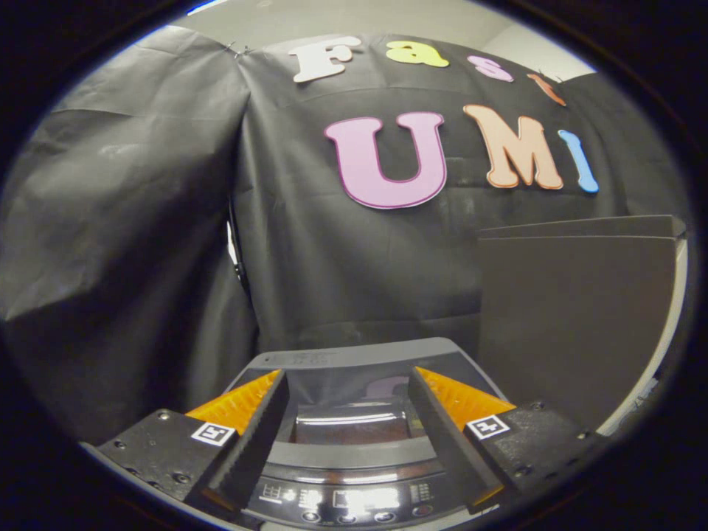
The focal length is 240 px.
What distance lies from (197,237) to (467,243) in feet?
1.984

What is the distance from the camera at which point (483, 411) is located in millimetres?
77

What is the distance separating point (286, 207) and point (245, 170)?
150 millimetres

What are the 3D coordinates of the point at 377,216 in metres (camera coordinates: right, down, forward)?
(0.055, -0.134, 0.563)

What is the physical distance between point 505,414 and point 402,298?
0.524 meters

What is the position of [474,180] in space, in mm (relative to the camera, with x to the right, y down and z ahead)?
(298, -245, 513)

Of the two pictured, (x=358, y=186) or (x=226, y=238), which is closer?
(x=226, y=238)

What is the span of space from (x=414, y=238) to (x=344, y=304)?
25.2cm

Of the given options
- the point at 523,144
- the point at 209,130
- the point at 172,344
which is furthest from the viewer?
the point at 523,144

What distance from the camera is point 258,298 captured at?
50.9 cm

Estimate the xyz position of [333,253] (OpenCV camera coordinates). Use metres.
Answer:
(-0.049, -0.034, 0.584)

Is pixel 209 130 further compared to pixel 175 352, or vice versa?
pixel 209 130

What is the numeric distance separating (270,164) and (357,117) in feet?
0.864

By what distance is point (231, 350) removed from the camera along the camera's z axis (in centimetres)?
44.4

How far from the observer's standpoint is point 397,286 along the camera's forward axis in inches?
22.84

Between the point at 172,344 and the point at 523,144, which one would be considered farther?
the point at 523,144

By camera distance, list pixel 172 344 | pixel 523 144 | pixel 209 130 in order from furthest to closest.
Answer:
pixel 523 144
pixel 209 130
pixel 172 344

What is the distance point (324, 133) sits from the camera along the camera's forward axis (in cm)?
53.5

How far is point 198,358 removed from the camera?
1.214ft

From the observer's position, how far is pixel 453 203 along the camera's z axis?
1.755ft

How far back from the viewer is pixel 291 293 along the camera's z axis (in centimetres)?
57.2

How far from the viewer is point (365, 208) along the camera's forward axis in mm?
564

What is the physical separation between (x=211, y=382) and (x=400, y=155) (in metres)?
0.719
